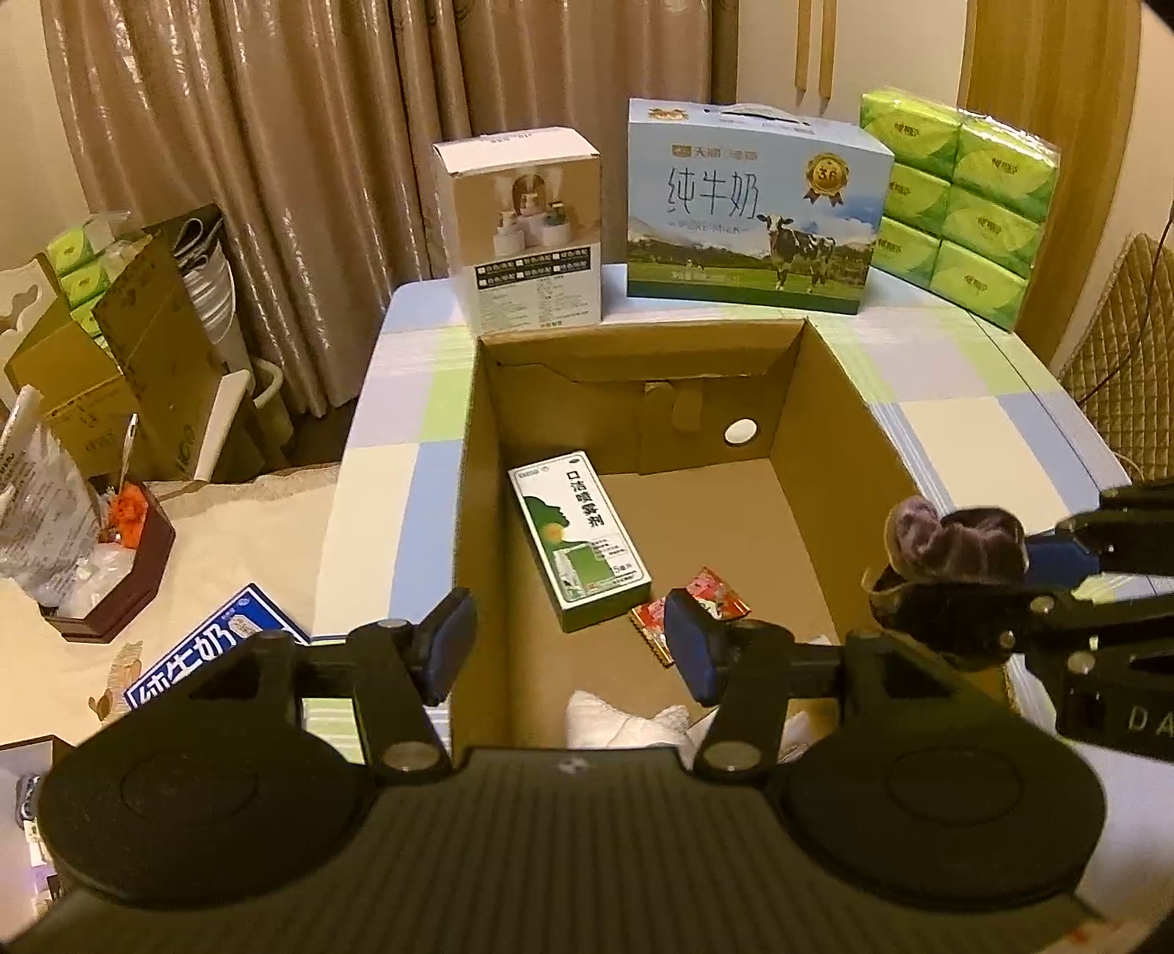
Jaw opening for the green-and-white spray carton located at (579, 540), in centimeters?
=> 5.6 centimeters
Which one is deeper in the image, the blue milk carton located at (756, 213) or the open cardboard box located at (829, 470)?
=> the blue milk carton
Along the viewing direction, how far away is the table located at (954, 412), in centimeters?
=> 44.6 centimeters
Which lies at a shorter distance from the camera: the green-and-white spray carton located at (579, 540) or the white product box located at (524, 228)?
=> the green-and-white spray carton
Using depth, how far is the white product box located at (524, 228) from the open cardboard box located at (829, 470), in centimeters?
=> 32.1 centimeters
